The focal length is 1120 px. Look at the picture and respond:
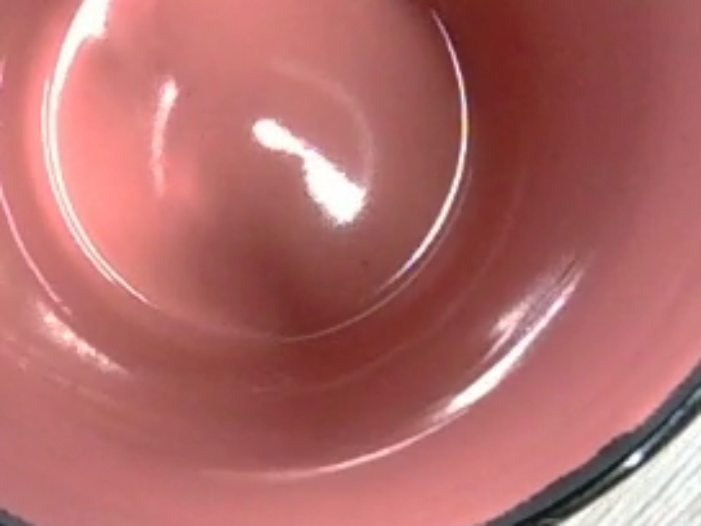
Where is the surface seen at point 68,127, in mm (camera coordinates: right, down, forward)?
(-32, -15, 126)

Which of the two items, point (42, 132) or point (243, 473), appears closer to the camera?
point (243, 473)

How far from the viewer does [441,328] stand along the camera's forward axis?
115mm

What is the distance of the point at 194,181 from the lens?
0.416 feet

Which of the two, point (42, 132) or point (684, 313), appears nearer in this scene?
point (684, 313)

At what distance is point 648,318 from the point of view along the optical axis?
0.089 metres

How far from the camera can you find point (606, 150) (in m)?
0.106

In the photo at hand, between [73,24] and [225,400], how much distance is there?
4.7 cm

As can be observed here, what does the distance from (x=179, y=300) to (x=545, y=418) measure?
0.051 metres

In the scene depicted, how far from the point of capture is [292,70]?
129 millimetres

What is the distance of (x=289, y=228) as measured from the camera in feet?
0.419

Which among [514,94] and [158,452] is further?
[514,94]

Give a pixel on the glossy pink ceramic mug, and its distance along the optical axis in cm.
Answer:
(256, 143), 12.8 cm

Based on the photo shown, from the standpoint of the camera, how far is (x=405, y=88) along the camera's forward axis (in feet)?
0.425

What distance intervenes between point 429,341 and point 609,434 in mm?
36

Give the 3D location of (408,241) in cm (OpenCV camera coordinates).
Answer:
(0.6, -0.2, 12.9)

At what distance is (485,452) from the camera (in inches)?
3.50

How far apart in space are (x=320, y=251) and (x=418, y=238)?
0.011 meters
